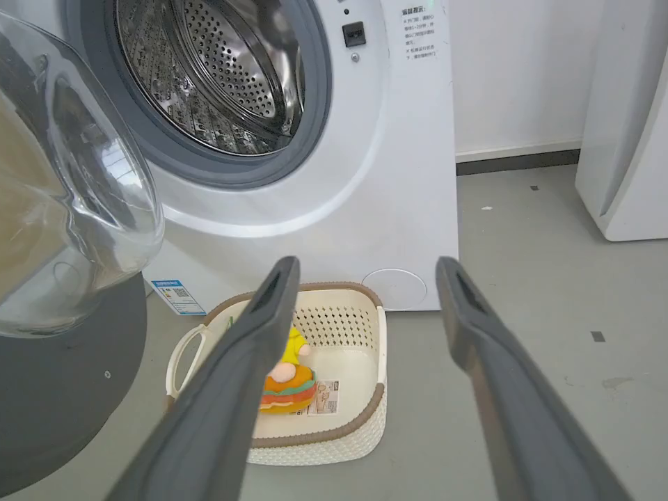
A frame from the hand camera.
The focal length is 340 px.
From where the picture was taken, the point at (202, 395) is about 6.5 cm away.
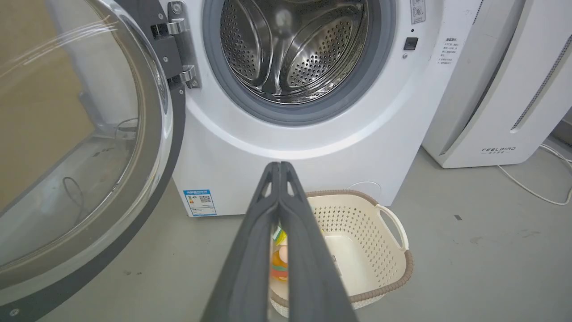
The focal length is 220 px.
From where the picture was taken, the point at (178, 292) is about 50.7 cm away.
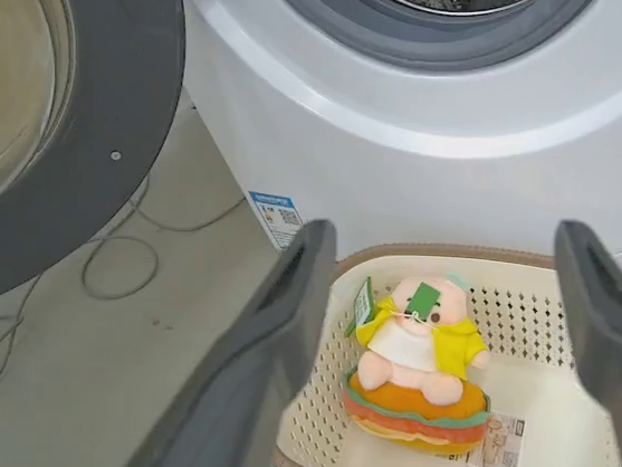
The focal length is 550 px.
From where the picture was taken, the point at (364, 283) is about 55.7 cm away.
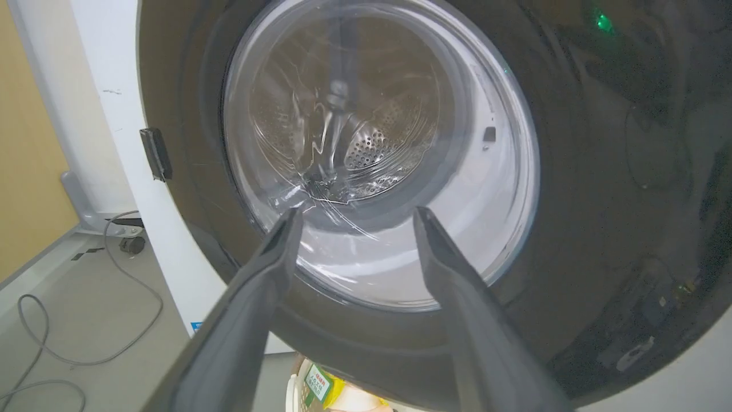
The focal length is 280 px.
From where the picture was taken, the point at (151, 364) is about 56.8 cm away.
